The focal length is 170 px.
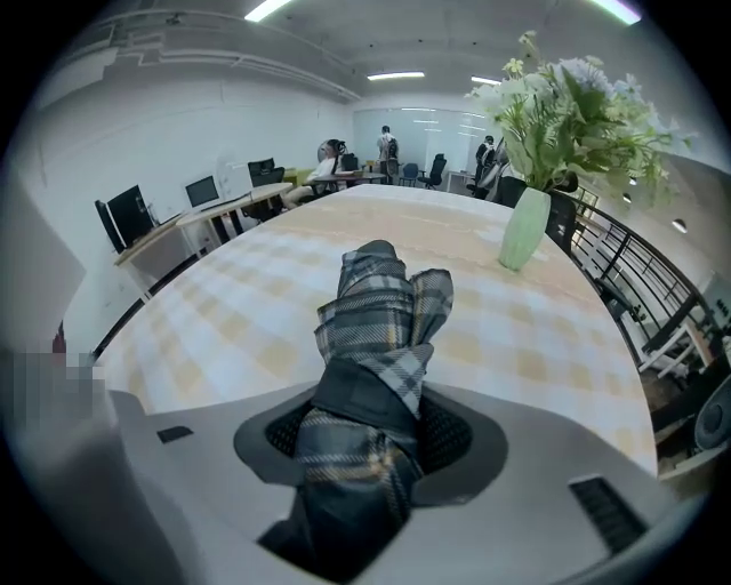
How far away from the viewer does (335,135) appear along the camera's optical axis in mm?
3531

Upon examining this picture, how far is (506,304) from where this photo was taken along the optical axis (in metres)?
0.18

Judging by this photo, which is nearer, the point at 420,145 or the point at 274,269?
the point at 274,269

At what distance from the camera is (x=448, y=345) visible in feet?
0.46

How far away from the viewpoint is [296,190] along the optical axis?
204.9 centimetres

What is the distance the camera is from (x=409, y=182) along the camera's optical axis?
4298 mm

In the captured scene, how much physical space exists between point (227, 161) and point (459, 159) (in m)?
4.99

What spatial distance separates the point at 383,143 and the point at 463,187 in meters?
2.25

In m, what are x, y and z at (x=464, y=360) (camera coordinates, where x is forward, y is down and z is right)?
(0.130, 0.057, 0.081)

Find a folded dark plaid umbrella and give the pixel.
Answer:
[371, 342]

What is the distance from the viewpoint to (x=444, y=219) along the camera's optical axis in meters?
0.39

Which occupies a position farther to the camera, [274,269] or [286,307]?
[274,269]

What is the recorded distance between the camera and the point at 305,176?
270.4 centimetres

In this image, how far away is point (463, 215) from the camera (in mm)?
428

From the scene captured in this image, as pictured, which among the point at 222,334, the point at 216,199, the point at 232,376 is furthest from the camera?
the point at 216,199

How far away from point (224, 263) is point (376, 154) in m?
5.67

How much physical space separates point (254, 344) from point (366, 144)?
5.94m

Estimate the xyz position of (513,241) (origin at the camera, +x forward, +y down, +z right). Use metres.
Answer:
(0.209, -0.077, 0.218)
